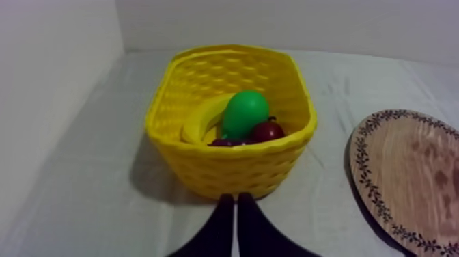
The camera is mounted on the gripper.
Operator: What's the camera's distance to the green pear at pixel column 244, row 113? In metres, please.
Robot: The green pear at pixel column 244, row 113 sits about 0.358 metres away.
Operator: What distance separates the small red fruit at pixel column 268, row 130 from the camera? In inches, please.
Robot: The depth is 13.5 inches.
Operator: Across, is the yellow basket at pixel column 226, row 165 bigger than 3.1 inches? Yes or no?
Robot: yes
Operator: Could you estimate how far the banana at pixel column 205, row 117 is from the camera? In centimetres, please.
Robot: It's roughly 39.7 centimetres from the lens.
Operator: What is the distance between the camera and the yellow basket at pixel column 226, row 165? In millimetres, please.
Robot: Looks like 243 millimetres.
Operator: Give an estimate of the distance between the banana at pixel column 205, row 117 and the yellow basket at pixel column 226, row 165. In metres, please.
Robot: Around 0.166 metres, point to point.
